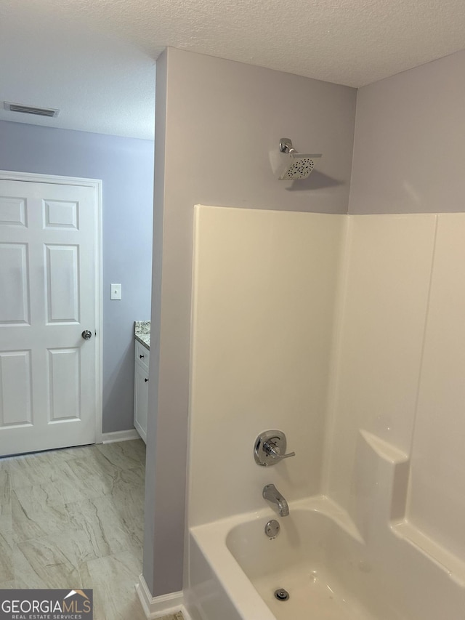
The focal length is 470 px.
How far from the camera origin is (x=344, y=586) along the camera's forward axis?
2.12 meters

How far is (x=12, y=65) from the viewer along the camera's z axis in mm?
2012

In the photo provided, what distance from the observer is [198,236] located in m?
1.90

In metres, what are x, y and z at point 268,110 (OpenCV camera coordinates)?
(0.15, -0.83, 1.97)

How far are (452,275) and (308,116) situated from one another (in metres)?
0.92

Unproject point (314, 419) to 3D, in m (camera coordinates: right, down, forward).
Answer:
(0.40, 0.54, 2.32)

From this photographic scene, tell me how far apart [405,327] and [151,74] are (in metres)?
1.52

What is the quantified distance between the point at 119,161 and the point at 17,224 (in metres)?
0.84

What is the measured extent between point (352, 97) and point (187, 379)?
1472 millimetres

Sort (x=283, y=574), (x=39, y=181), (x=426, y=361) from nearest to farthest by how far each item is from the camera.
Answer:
(x=426, y=361) < (x=283, y=574) < (x=39, y=181)

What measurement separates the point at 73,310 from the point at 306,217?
2.04 meters

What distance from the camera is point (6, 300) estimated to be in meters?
3.24

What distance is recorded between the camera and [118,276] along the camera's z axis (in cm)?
357

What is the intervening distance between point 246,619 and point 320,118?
1977 mm

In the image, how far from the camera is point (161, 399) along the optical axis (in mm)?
1971

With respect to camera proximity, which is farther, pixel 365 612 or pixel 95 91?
pixel 95 91

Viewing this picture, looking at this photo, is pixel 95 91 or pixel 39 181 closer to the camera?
pixel 95 91

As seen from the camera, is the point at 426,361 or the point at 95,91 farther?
the point at 95,91

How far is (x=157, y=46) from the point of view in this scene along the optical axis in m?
1.75

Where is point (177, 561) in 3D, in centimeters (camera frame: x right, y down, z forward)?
(-25, 112, 212)

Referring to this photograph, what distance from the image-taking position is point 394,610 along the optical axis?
1869 millimetres

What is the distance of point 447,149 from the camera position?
175 cm

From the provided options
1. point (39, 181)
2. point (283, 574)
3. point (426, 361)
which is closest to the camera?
point (426, 361)
